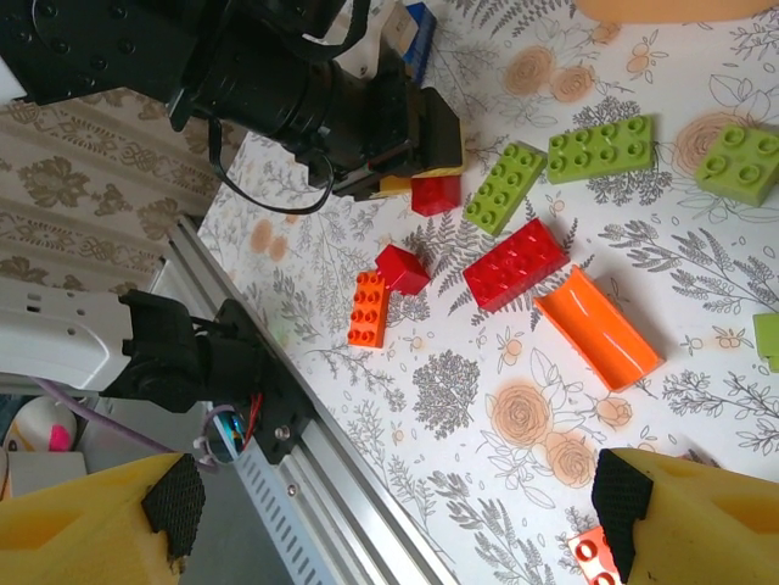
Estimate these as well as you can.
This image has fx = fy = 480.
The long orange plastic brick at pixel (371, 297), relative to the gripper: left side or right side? Easy: left.
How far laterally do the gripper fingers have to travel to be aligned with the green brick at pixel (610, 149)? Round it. Looks like 13 cm to the right.
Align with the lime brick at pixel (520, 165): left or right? I'd say right.
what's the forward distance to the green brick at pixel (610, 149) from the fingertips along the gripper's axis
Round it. About 23 cm.
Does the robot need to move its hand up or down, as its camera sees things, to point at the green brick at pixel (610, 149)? Up in the wrist-cam view.
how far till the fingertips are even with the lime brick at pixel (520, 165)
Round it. I'd say 27 cm.
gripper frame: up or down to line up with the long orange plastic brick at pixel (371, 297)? You'd move down.
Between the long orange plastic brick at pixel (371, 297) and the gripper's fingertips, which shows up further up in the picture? The long orange plastic brick at pixel (371, 297) is further up in the picture.
